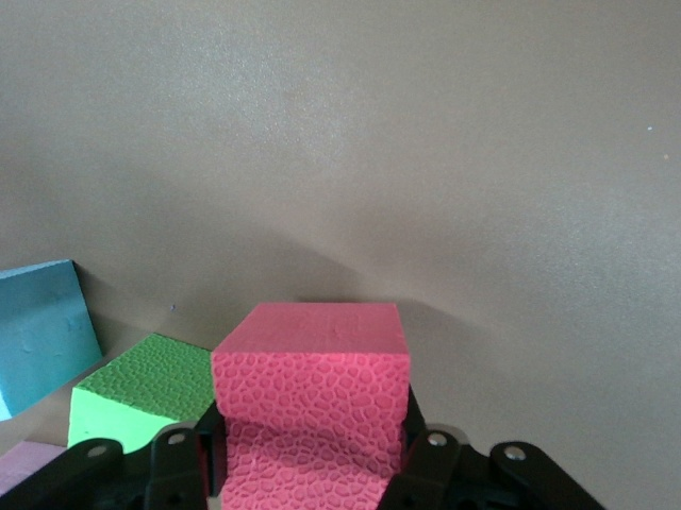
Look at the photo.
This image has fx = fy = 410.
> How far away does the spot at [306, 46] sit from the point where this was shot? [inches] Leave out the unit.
7
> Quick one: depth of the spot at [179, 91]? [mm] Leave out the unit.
197
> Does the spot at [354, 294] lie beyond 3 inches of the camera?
Yep.
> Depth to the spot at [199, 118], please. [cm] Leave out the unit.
20
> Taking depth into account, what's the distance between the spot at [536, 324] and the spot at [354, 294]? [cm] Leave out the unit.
9
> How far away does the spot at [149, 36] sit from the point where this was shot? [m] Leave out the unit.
0.19
